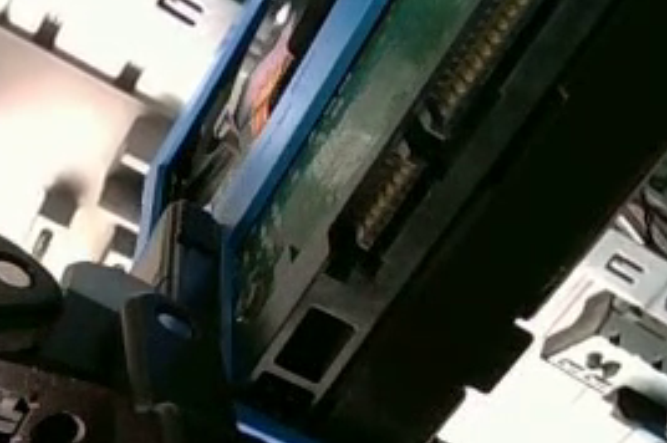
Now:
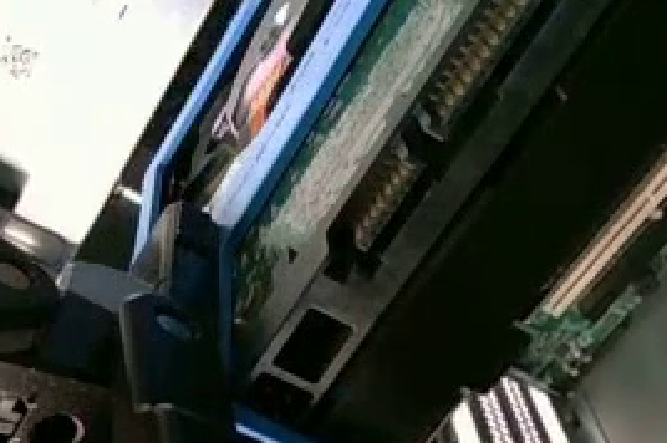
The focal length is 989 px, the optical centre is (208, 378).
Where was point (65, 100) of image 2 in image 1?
out of view
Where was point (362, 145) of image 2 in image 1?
moved
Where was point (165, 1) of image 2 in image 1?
out of view
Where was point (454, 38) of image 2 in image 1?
moved
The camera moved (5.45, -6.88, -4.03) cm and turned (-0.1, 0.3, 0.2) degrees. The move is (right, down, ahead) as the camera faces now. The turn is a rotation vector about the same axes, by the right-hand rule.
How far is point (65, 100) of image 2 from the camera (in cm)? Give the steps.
Same point in image 1: out of view, so can't triangulate
Depth ≈ 27.6 cm
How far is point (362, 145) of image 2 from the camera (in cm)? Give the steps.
Same point in image 1: it moved, so can't triangulate
Depth ≈ 11.8 cm
